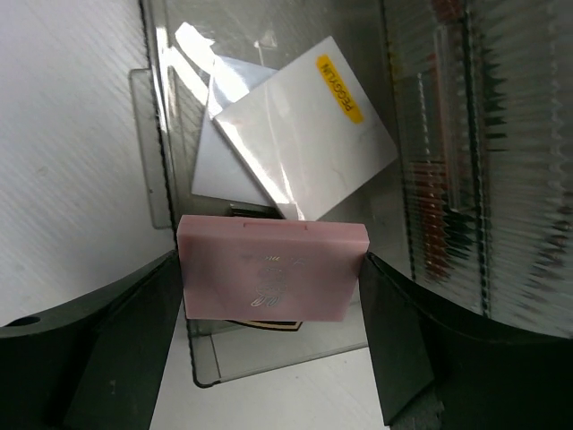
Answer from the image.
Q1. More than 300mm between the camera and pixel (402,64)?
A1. nope

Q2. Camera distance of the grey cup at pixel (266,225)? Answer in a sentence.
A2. I don't see the grey cup anywhere in the frame.

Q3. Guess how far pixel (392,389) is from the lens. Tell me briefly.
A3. Roughly 102mm from the viewpoint.

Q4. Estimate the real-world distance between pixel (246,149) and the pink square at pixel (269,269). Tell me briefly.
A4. Roughly 68mm.

